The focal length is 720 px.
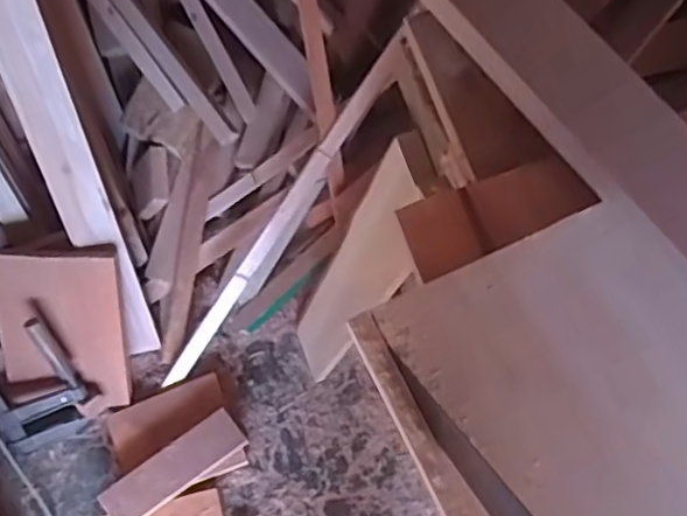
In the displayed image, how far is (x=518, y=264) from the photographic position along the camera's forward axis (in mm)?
568

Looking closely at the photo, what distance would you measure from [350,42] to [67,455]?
0.871m

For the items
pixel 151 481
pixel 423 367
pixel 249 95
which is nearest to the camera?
pixel 423 367

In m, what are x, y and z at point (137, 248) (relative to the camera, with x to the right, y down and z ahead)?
(-0.362, -0.012, 1.263)

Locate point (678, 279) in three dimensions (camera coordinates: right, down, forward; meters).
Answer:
(0.246, 0.019, 0.543)

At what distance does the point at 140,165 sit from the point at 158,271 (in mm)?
196

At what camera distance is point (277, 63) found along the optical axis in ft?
4.316

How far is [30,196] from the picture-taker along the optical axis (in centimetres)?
123.8

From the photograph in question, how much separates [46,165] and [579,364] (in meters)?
0.814

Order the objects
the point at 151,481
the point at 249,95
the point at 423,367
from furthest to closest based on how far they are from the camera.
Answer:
the point at 249,95 > the point at 151,481 > the point at 423,367

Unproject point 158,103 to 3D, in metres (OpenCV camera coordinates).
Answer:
(-0.324, -0.261, 1.289)

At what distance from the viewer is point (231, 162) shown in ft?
4.306

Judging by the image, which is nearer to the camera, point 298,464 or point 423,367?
point 423,367

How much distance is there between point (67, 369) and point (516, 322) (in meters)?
0.857

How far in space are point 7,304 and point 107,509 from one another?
36.9 cm

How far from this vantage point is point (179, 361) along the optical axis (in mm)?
1263

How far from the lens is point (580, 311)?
1.829ft

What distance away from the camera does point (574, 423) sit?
535 mm

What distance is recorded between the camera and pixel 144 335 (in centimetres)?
123.9

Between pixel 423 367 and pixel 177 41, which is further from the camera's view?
pixel 177 41

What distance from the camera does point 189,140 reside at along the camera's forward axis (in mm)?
1302

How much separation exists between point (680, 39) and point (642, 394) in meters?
0.605
